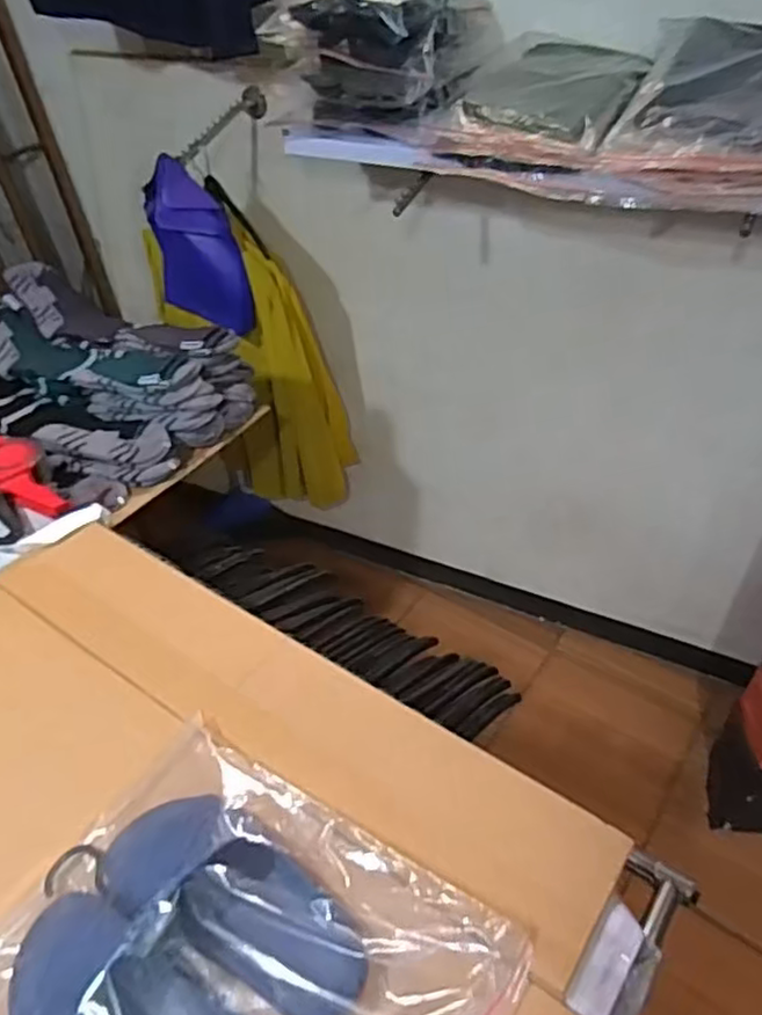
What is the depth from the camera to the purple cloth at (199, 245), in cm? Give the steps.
Opposite edges: (177, 158), (214, 325)
Physical size across the line of sight: about 35.6 cm
Apparent size = sqrt((214 - 177)^2 + (325 - 158)^2) = 171 px
Focal length: about 730 px
Distance from the camera = focal length * physical size / apparent size = 730 * 35.6 / 171 = 152.0 cm
